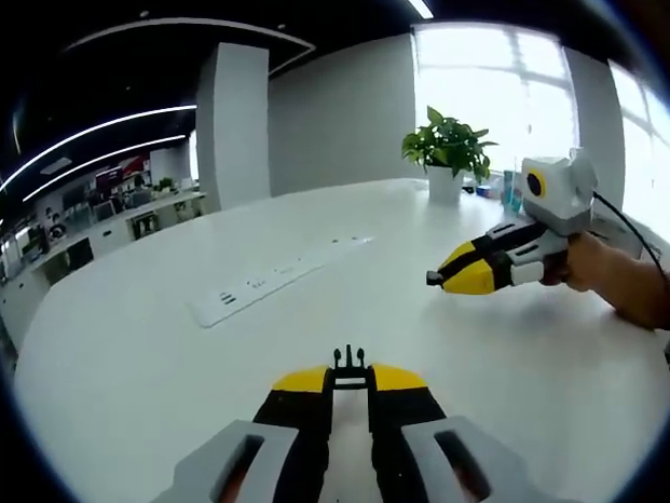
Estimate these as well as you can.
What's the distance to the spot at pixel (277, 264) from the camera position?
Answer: around 12.3 in
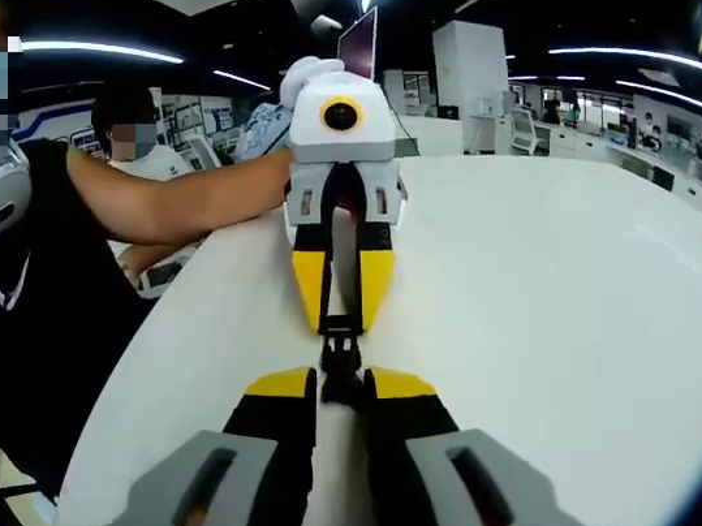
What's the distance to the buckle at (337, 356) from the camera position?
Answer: around 5.5 in
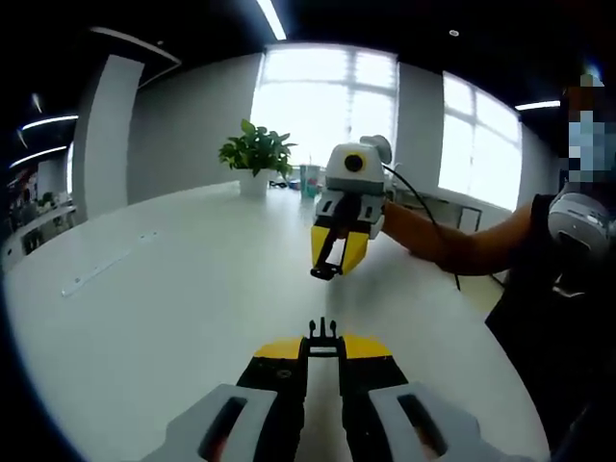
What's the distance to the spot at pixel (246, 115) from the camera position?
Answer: around 79.0 in
